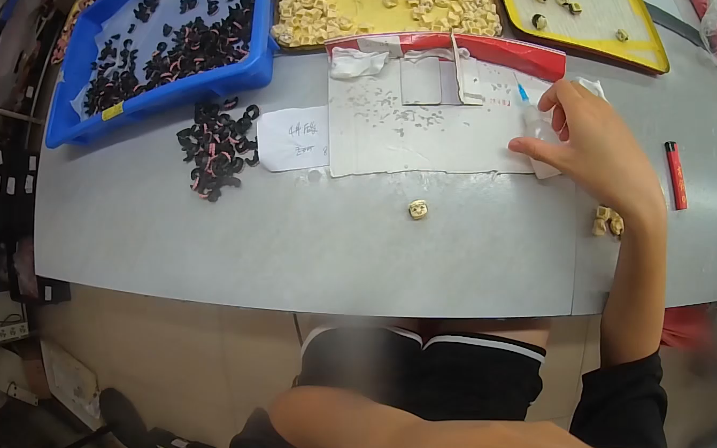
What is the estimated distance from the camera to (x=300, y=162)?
303mm

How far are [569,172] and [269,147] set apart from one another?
0.846 ft

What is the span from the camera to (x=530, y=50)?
0.25m

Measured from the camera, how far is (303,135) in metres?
0.30

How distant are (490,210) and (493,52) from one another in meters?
0.15

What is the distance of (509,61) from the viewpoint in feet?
0.88

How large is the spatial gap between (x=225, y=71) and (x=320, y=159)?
123 millimetres

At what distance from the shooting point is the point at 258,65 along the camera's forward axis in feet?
0.84

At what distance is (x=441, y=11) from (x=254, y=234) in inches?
11.85

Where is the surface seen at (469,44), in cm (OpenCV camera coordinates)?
(10.1, -16.7, 26.0)

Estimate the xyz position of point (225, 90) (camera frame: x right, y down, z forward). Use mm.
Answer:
(-135, -139, 297)

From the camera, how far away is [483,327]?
422 mm

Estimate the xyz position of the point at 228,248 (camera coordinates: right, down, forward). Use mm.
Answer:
(-131, 23, 313)

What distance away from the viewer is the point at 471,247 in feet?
0.92

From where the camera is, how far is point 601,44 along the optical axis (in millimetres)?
258

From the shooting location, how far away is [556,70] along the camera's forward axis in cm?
25.4

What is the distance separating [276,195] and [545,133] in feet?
0.84
